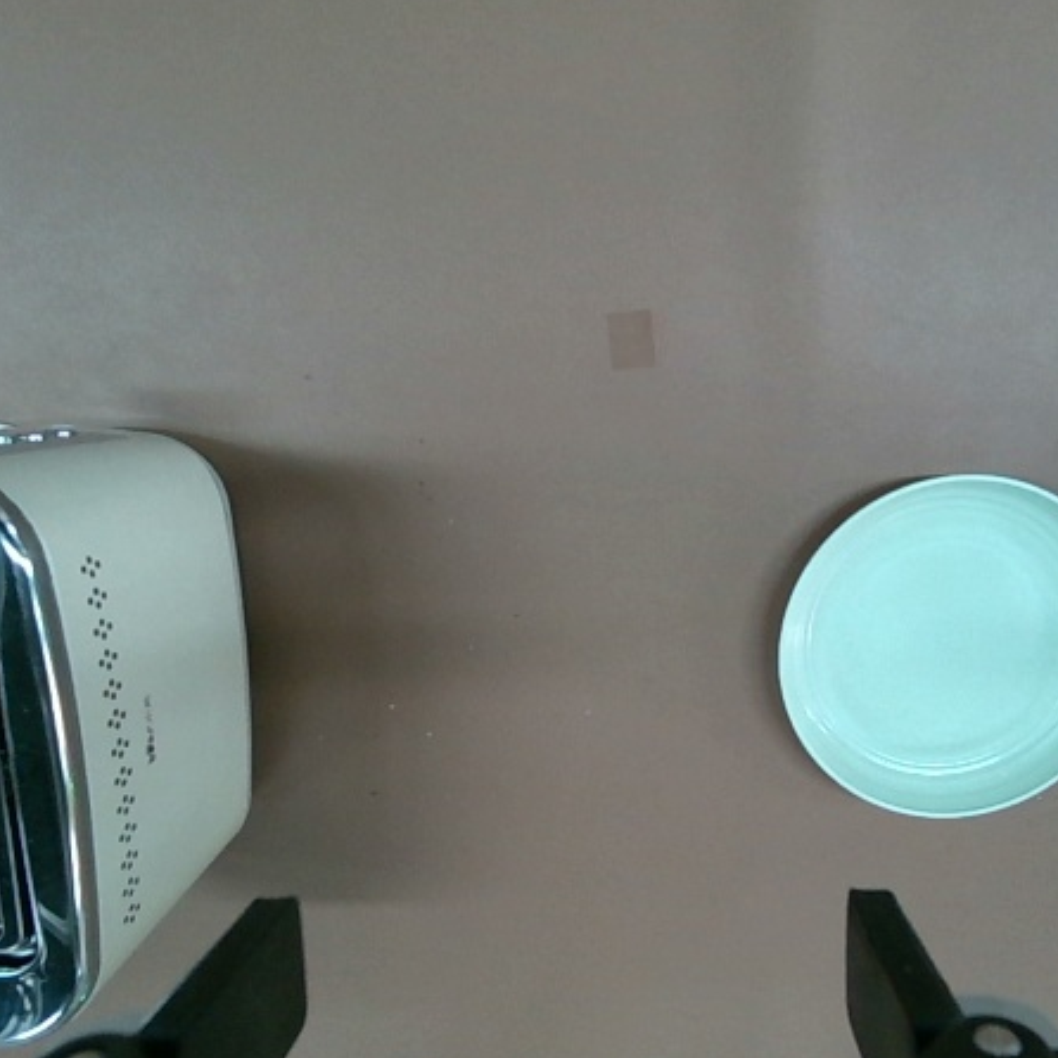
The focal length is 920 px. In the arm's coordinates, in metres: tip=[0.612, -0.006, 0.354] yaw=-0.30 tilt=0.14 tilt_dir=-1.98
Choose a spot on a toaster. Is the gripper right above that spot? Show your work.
Toaster: at (112, 700)
Going straight down, the gripper lands at: (629, 534)
Gap right in the picture ≈ -0.213 m
Gap up in the picture ≈ -0.039 m
Picture right, in the arm's axes = (cos(yaw), sin(yaw)) = (cos(-0.30), sin(-0.30)) = (0.955, -0.296)
Picture up, in the arm's axes = (-sin(yaw), cos(yaw)) = (0.296, 0.955)
Move = gap right · picture right + gap up · picture up = -0.213 · (0.955, -0.296) + (-0.039) · (0.296, 0.955) = (-0.215, 0.026) m
New position = tip + move = (0.612, -0.006) + (-0.215, 0.026) = (0.397, 0.020) m
Distance to move = √((-0.215)² + 0.026²) = 0.217 m
Lined up (within 0.02 m)? 0.217 ≥ 0.02, so no
